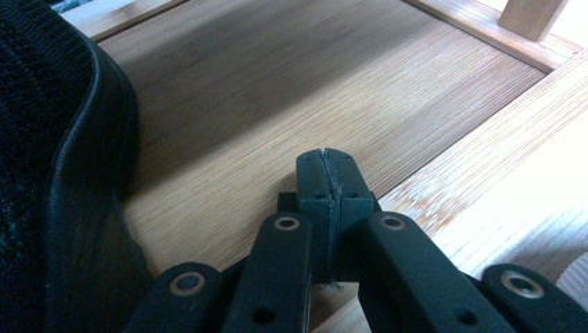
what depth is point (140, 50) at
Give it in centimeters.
~17.9 cm
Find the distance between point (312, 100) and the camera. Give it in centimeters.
~14.0 cm
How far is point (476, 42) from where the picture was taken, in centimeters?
~14.5 cm
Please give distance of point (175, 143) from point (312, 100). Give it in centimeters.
~6.6 cm
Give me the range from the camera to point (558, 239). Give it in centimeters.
~9.9 cm
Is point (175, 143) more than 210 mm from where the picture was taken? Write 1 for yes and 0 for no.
0
